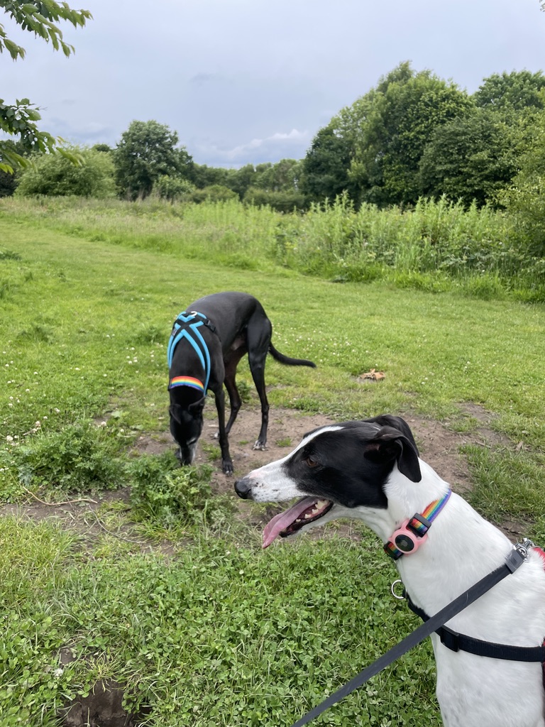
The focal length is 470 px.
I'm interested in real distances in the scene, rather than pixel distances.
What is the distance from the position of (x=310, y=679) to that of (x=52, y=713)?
1048 millimetres

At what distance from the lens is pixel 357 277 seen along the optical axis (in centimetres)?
1189

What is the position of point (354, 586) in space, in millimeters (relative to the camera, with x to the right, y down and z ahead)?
(437, 1189, 2498)

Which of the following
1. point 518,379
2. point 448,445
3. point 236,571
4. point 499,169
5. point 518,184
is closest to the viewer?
point 236,571

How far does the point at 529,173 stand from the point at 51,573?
39.5ft

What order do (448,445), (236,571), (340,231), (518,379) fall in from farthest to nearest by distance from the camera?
1. (340,231)
2. (518,379)
3. (448,445)
4. (236,571)

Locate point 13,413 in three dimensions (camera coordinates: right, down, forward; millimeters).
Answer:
(-2308, 445, 4172)

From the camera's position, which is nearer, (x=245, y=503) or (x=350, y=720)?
(x=350, y=720)

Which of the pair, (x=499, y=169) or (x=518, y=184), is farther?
(x=499, y=169)

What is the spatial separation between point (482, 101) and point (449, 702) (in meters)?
42.0

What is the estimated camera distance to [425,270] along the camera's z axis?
1173 cm

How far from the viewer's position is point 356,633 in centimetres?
226

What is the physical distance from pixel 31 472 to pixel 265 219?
15.0m

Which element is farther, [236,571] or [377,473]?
[236,571]

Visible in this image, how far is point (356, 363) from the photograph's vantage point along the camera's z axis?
237 inches

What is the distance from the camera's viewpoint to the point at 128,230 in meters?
17.0

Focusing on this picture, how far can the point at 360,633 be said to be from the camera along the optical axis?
2.26 metres

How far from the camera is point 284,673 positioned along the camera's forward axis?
6.74ft

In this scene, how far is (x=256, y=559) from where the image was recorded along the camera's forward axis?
8.79 feet

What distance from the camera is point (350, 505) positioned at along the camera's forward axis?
174 cm

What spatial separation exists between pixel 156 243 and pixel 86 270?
445 centimetres

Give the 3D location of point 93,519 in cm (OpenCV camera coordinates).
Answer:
(-115, 100, 300)

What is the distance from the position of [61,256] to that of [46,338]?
7094mm
